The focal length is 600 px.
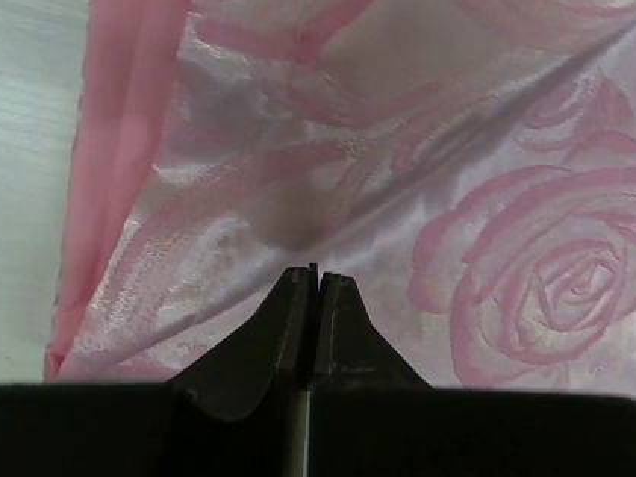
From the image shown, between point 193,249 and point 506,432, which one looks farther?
point 193,249

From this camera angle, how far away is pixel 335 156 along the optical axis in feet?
0.508

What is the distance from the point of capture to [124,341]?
0.593 ft

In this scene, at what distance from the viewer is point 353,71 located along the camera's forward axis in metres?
0.144

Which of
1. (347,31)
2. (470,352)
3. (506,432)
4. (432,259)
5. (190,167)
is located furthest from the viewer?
(470,352)

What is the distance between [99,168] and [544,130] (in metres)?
0.132

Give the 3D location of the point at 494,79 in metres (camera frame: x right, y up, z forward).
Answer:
(0.044, 0.039, 0.145)

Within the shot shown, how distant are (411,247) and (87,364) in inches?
4.27

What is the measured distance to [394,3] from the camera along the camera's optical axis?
0.137 m

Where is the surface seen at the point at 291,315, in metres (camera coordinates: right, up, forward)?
(-0.005, -0.014, 0.113)

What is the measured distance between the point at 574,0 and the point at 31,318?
181 millimetres

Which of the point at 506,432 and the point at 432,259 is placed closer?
the point at 506,432

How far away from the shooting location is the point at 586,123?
182mm

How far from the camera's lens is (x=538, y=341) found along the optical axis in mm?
234

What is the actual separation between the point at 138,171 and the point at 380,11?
77mm

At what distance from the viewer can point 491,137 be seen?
0.579 ft

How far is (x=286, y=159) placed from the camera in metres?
0.156

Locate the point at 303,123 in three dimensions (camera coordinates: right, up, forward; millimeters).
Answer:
(-4, 29, 152)

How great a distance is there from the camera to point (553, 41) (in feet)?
0.455

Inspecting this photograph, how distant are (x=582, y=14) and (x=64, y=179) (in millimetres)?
141

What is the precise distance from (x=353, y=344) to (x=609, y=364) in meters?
0.197

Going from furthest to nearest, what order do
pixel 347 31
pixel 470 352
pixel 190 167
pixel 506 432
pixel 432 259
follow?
pixel 470 352, pixel 432 259, pixel 190 167, pixel 347 31, pixel 506 432

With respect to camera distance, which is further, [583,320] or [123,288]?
[583,320]
